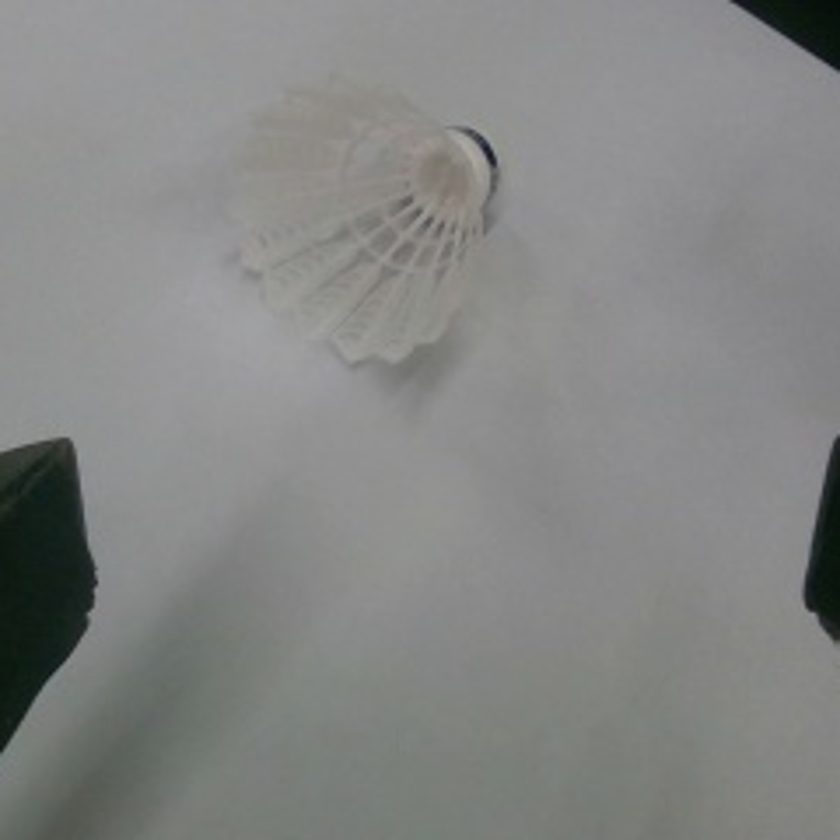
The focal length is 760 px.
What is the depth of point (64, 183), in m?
0.193
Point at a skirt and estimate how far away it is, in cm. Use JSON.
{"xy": [358, 246], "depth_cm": 21.2}
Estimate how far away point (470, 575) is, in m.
0.171
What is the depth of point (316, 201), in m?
0.215
